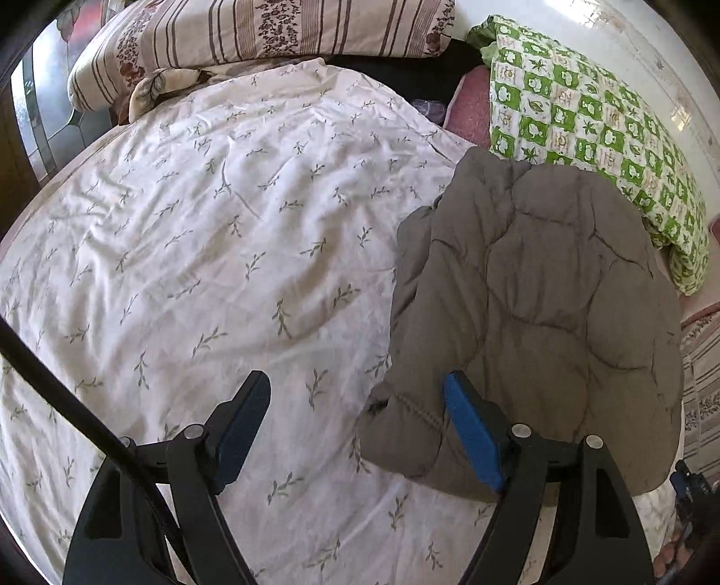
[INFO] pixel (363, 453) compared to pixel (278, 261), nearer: Pixel (363, 453).
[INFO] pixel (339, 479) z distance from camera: 0.149 meters.
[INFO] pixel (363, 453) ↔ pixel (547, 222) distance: 0.222 meters.
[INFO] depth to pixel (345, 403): 0.174 meters.
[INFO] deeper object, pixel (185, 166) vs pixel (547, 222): Pixel (185, 166).
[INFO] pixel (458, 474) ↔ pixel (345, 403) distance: 0.086 meters.
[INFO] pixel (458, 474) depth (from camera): 0.125 meters.
